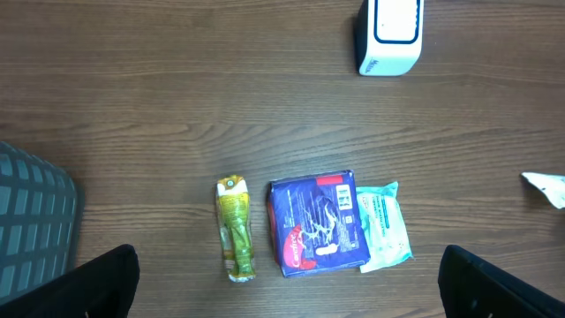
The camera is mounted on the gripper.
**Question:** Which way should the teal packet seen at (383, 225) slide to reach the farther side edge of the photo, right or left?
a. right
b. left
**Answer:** b

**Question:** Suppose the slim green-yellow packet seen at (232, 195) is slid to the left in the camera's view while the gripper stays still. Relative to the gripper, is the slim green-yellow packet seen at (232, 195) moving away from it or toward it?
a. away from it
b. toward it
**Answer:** a

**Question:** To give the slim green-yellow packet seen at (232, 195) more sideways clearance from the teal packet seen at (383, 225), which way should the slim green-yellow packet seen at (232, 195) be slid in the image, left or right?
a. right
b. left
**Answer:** b

